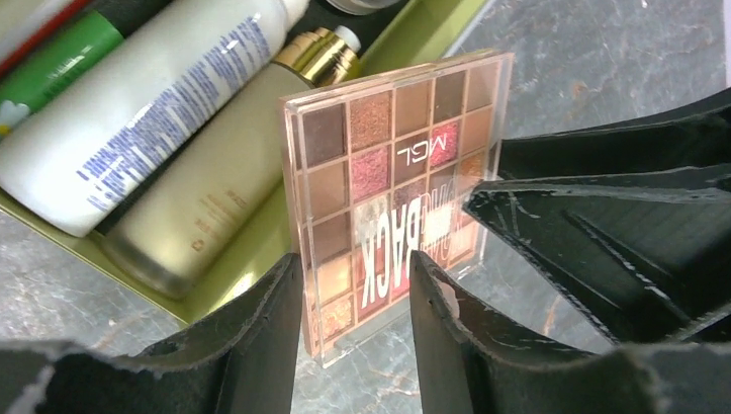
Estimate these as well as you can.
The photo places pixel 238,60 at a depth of 18 centimetres.
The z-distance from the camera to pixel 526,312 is 36 centimetres.
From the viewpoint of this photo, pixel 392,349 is 30 centimetres away.
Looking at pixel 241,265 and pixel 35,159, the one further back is pixel 241,265.
